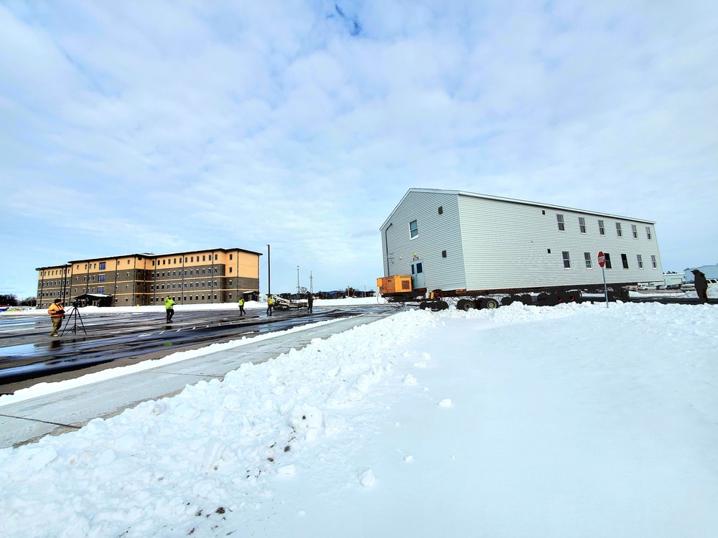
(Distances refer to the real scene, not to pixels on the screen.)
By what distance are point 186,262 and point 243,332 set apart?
71669 millimetres

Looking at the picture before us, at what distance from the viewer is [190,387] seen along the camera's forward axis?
470 centimetres

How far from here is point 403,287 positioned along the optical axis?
861 inches

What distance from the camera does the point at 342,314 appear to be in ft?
73.7

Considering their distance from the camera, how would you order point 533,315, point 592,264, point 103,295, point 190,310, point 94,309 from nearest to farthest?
point 533,315 < point 592,264 < point 190,310 < point 94,309 < point 103,295

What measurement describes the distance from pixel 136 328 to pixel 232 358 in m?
15.5

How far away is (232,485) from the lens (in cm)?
255

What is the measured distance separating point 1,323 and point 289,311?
82.1 feet

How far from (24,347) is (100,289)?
85.9 meters

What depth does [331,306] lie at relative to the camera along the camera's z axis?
3894cm

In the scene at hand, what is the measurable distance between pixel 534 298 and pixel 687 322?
21588 mm

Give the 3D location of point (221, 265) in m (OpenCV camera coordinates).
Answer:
(-31.98, -0.75, 71.88)

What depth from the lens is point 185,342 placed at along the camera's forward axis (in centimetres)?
1122

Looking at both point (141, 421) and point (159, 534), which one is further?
point (141, 421)

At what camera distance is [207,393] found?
4.48 meters

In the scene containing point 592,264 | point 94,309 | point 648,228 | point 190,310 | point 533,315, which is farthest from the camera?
point 94,309

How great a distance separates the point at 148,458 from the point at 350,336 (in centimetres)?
637

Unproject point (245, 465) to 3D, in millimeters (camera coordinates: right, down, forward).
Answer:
(-1029, 1782, 2793)

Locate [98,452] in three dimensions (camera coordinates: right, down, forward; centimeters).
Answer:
(-244, 172, 290)

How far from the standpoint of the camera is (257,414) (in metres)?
3.70

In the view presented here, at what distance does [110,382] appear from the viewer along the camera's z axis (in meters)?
5.82

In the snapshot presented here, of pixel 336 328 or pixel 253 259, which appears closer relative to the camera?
pixel 336 328

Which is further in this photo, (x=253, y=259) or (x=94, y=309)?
(x=253, y=259)
